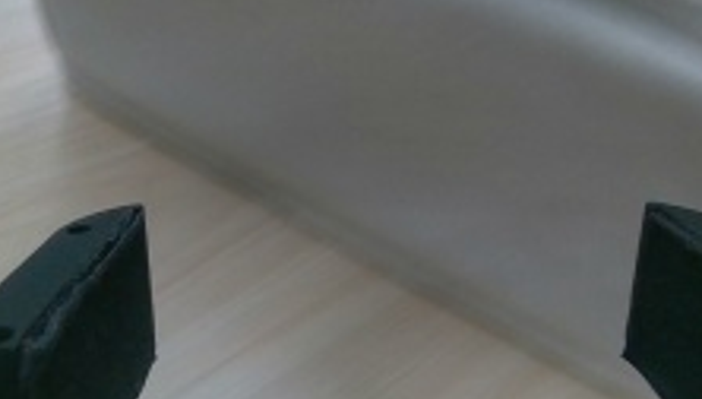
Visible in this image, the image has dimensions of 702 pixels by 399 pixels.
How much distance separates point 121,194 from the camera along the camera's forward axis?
204 mm

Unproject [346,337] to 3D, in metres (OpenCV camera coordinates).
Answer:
(-0.001, 0.037, 0.187)

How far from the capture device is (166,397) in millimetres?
169

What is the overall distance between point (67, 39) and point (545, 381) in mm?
173

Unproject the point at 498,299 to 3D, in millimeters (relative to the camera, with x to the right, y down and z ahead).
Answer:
(39, 27, 185)

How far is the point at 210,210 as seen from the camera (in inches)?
8.10

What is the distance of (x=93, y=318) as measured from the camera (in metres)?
0.08

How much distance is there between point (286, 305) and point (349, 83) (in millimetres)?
67

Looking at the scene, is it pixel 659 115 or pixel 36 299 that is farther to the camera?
pixel 659 115

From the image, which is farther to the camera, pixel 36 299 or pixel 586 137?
pixel 586 137

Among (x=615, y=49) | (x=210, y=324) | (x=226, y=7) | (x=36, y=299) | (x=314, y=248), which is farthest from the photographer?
(x=314, y=248)

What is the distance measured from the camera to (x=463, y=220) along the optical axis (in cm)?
17.1

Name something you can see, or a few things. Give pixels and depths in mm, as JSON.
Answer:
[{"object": "pouch", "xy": [479, 90], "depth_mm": 141}]

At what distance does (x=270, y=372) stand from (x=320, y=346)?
0.01 meters

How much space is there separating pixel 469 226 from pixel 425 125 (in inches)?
1.25

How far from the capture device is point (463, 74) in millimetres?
140

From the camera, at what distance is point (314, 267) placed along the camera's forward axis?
0.654 ft

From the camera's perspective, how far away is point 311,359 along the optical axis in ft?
0.60
